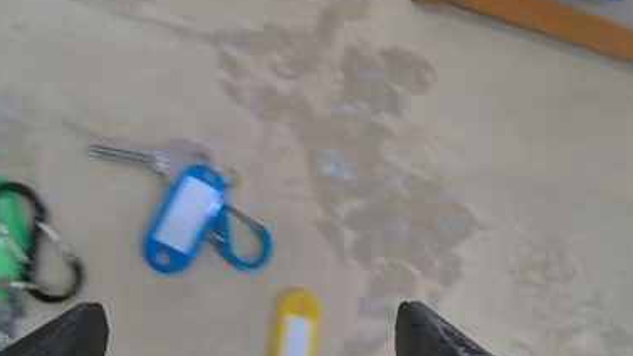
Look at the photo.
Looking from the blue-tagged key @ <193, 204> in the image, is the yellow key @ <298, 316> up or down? down
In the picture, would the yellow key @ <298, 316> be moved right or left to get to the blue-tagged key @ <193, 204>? left
